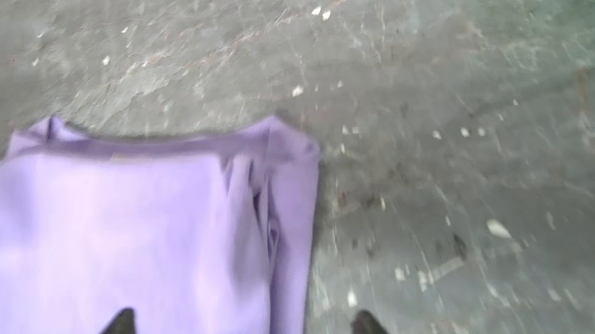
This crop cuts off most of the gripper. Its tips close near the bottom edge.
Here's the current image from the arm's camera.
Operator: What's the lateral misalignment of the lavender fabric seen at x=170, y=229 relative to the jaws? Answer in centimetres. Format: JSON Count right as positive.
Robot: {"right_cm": -3.9}
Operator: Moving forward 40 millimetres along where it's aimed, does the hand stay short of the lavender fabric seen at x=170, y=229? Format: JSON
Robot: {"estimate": true}
